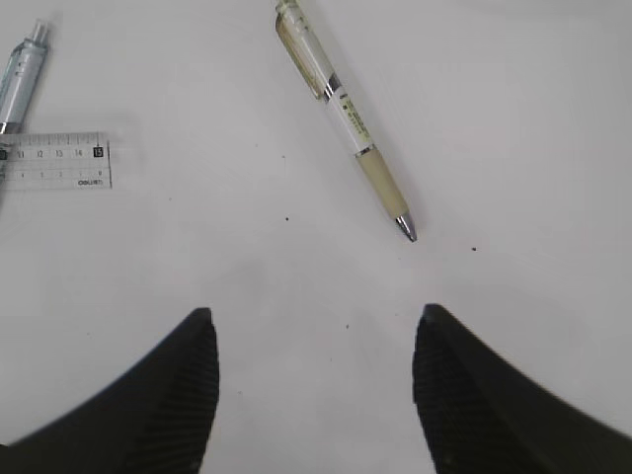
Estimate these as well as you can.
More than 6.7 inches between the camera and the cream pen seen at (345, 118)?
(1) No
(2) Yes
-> 2
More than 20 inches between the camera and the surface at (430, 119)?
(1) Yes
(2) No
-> 2
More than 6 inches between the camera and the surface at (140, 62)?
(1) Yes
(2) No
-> 1
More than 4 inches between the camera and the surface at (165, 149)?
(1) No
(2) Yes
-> 2
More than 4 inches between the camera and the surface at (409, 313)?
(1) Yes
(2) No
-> 1
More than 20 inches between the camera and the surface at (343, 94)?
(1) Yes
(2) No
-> 2
